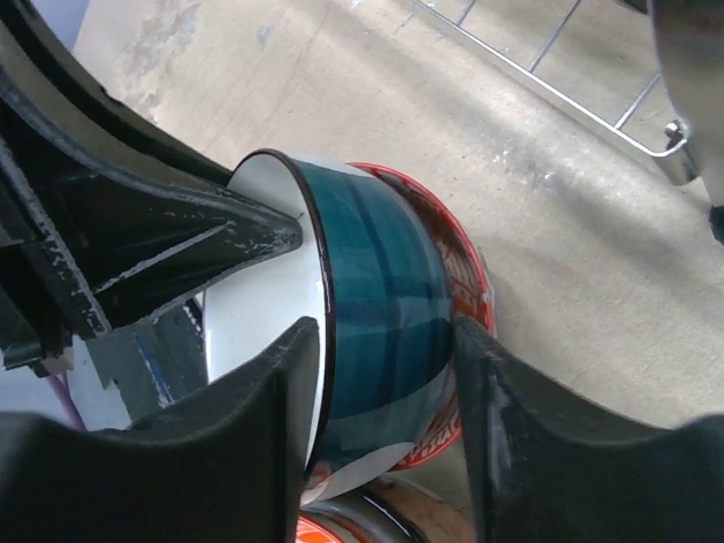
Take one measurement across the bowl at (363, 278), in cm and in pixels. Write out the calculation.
Real size: about 9.4 cm
Edges: (328, 162), (328, 497)
Size in the image = 497 - 162 = 335 px
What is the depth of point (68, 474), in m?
0.035
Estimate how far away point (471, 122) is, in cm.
23.4
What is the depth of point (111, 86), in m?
0.487
